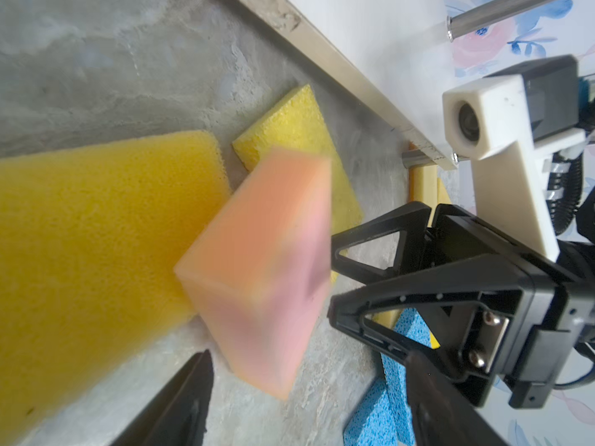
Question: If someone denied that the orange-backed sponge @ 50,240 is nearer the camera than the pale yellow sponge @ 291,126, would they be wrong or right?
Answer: wrong

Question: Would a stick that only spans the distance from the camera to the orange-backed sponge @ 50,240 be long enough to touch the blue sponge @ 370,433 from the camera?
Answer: no

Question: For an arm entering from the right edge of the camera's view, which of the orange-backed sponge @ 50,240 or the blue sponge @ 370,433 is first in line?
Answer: the blue sponge

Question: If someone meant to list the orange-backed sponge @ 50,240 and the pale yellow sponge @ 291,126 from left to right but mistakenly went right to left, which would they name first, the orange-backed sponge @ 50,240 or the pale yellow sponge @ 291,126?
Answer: the pale yellow sponge

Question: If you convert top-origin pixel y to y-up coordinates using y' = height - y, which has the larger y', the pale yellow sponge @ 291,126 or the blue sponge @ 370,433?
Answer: the pale yellow sponge

